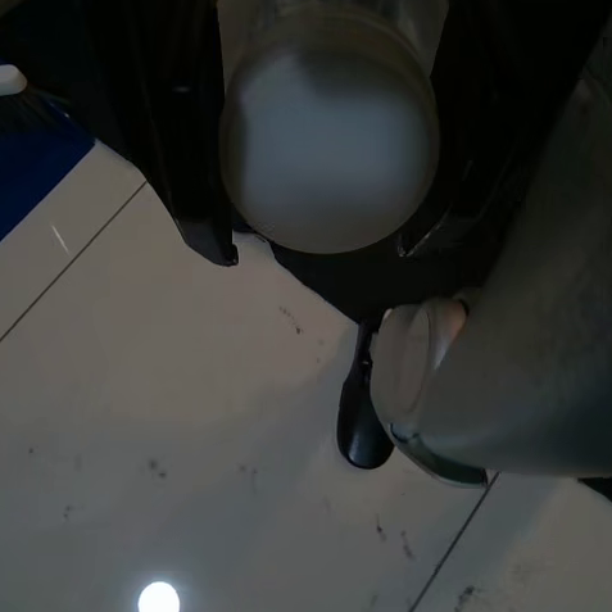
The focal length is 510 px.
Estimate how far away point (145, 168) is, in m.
0.073
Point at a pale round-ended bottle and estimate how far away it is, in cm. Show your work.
Location: (326, 139)
Edge pixels: (221, 125), (438, 125)
Span in pixels = 438 - 221 = 217 px
Physical span ≈ 3.2 cm
Distance from the camera = focal length × physical span / span in pixels = 510 × 3.2 / 217 = 7.5 cm
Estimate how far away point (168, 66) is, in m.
0.063
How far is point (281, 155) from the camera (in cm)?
7.7
